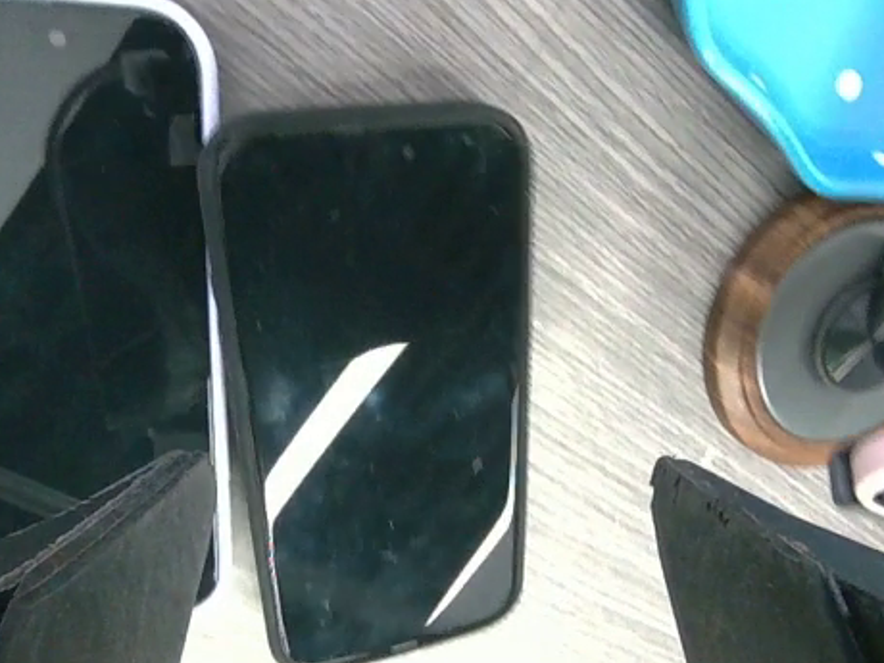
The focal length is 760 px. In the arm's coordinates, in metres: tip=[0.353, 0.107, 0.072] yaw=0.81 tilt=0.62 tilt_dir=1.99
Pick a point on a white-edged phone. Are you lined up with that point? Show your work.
White-edged phone: pixel (8, 258)
Going straight down, the gripper lands at: (384, 392)
Error right in the picture ≈ -0.080 m
Error up in the picture ≈ 0.038 m
Picture right, in the arm's axes = (cos(yaw), sin(yaw)) = (cos(0.81), sin(0.81)) = (0.689, 0.724)
Picture up, in the arm's axes = (-sin(yaw), cos(yaw)) = (-0.724, 0.689)
Move = error right · picture right + error up · picture up = -0.080 · (0.689, 0.724) + 0.038 · (-0.724, 0.689) = (-0.083, -0.032) m
New position = tip + move = (0.353, 0.107) + (-0.083, -0.032) = (0.270, 0.075) m
Distance to move = √((-0.083)² + (-0.032)²) = 0.089 m
Lined up (within 0.02 m)? 0.089 ≥ 0.02, so no
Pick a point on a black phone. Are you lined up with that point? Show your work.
Black phone: pixel (373, 402)
Going straight down, the gripper lands at: (384, 392)
Error right in the picture ≈ -0.003 m
Error up in the picture ≈ -0.003 m
Picture right, in the arm's axes = (cos(yaw), sin(yaw)) = (cos(0.81), sin(0.81)) = (0.689, 0.724)
Picture up, in the arm's axes = (-sin(yaw), cos(yaw)) = (-0.724, 0.689)
Move = error right · picture right + error up · picture up = -0.003 · (0.689, 0.724) + (-0.003) · (-0.724, 0.689) = (0.000, -0.004) m
New position = tip + move = (0.353, 0.107) + (0.000, -0.004) = (0.353, 0.103) m
Distance to move = √(0.000² + (-0.004)²) = 0.004 m
Lined up (within 0.02 m)? 0.004 < 0.02, so yes
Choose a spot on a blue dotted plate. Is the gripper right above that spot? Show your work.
Blue dotted plate: pixel (852, 47)
Going straight down, the gripper lands at: (384, 392)
Error right in the picture ≈ 0.126 m
Error up in the picture ≈ 0.085 m
Picture right, in the arm's axes = (cos(yaw), sin(yaw)) = (cos(0.81), sin(0.81)) = (0.689, 0.724)
Picture up, in the arm's axes = (-sin(yaw), cos(yaw)) = (-0.724, 0.689)
Move = error right · picture right + error up · picture up = 0.126 · (0.689, 0.724) + 0.085 · (-0.724, 0.689) = (0.025, 0.150) m
New position = tip + move = (0.353, 0.107) + (0.025, 0.150) = (0.378, 0.257) m
Distance to move = √(0.025² + 0.150²) = 0.152 m
Lined up (within 0.02 m)? 0.152 ≥ 0.02, so no
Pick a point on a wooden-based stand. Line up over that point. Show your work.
Wooden-based stand: pixel (794, 364)
Going straight down, the gripper lands at: (384, 392)
Error right in the picture ≈ 0.125 m
Error up in the picture ≈ -0.002 m
Picture right, in the arm's axes = (cos(yaw), sin(yaw)) = (cos(0.81), sin(0.81)) = (0.689, 0.724)
Picture up, in the arm's axes = (-sin(yaw), cos(yaw)) = (-0.724, 0.689)
Move = error right · picture right + error up · picture up = 0.125 · (0.689, 0.724) + (-0.002) · (-0.724, 0.689) = (0.088, 0.089) m
New position = tip + move = (0.353, 0.107) + (0.088, 0.089) = (0.441, 0.196) m
Distance to move = √(0.088² + 0.089²) = 0.125 m
Already lined up (within 0.02 m)? 0.125 ≥ 0.02, so no
